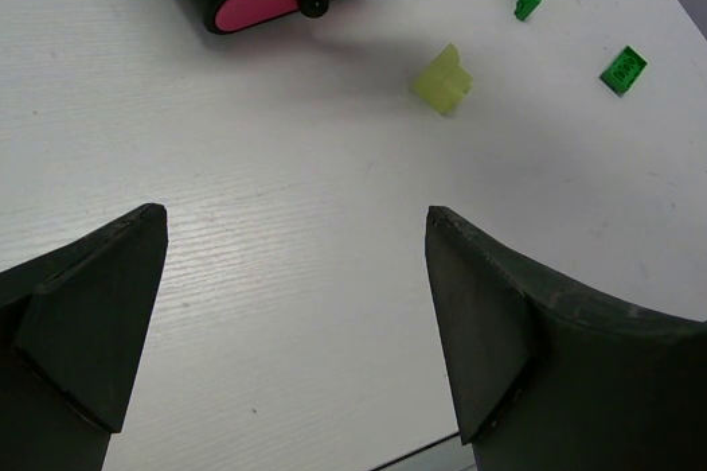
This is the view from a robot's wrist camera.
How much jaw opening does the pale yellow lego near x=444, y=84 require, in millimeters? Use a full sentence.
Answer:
Measured across, the pale yellow lego near x=444, y=84 comes to 42 mm.
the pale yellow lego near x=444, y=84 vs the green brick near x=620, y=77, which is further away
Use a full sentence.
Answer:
Comparing the green brick near x=620, y=77 and the pale yellow lego near x=444, y=84, the more distant object is the green brick.
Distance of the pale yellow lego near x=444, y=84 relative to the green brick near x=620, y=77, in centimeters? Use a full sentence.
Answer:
A straight line from the green brick near x=620, y=77 to the pale yellow lego near x=444, y=84 would be 25.1 cm long.
